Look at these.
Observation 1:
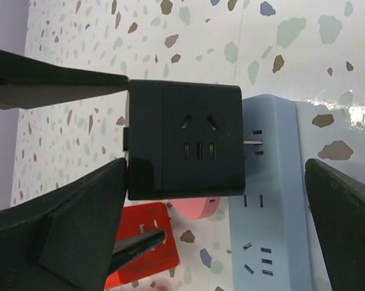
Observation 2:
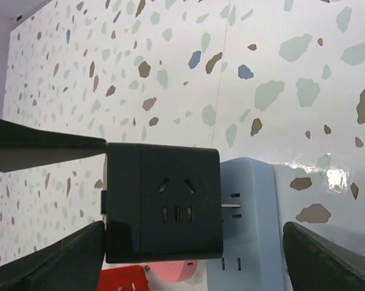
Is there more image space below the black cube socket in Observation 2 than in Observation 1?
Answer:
no
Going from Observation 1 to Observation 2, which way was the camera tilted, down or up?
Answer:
up
